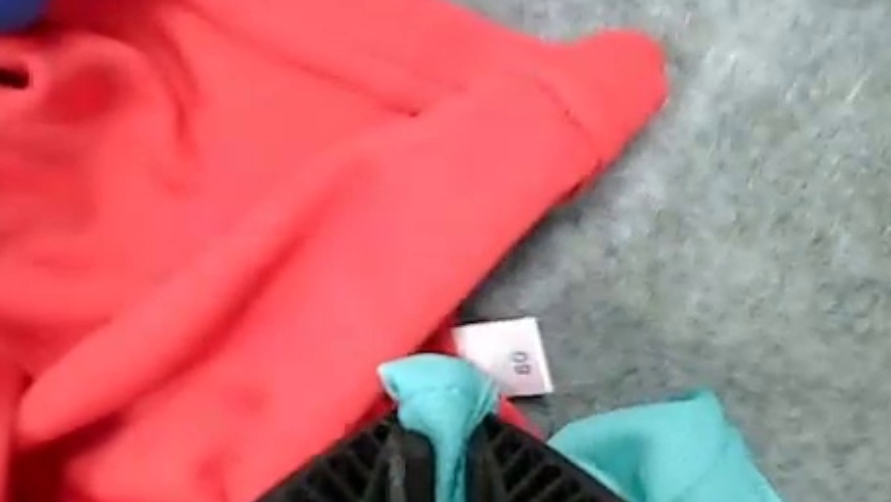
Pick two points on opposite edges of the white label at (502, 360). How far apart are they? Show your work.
True span ≈ 1.5 cm
Edges: (496, 319), (508, 397)
Span in pixels = √((508 − 496)² + (397 − 319)²) = 79 px
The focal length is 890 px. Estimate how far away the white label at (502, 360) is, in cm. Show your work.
Distance = focal length × true span / span in pixels = 890 × 1.5 / 79 = 16.9 cm
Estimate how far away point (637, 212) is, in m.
0.161
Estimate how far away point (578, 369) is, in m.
0.167
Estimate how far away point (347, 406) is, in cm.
13.9
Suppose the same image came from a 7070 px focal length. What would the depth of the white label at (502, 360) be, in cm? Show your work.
Distance = focal length × true span / span in pixels = 7070 × 1.5 / 79 = 134.2 cm
